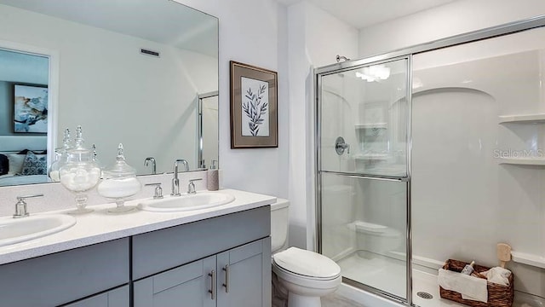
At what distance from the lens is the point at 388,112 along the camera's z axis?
7.52 feet

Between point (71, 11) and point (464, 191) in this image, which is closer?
point (71, 11)

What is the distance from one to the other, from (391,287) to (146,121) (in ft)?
6.88

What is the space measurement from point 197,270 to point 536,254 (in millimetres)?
2398

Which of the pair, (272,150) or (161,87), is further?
(272,150)

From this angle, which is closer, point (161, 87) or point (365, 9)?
point (161, 87)

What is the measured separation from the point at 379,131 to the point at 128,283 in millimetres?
2045

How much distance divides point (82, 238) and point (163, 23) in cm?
134

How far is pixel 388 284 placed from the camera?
2.23 meters

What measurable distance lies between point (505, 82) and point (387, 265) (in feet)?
5.65

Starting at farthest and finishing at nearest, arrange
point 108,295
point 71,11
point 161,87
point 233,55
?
point 233,55 → point 161,87 → point 71,11 → point 108,295

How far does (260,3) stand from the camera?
231 centimetres

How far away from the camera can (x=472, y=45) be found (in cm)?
237

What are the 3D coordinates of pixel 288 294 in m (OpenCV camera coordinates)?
(0.10, 0.94, 1.92)

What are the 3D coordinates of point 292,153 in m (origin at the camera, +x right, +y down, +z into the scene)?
(0.18, 0.00, 2.54)

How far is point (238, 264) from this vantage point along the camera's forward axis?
1439 millimetres

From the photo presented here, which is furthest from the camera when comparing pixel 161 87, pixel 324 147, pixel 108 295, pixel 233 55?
pixel 324 147

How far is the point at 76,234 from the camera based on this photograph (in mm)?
979

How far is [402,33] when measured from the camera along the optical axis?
2.73 metres

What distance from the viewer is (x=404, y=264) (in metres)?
2.22

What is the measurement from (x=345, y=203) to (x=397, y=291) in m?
0.82

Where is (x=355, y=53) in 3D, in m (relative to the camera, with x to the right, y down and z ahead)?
(0.87, -1.05, 3.02)

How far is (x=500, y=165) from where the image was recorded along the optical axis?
2.27 meters
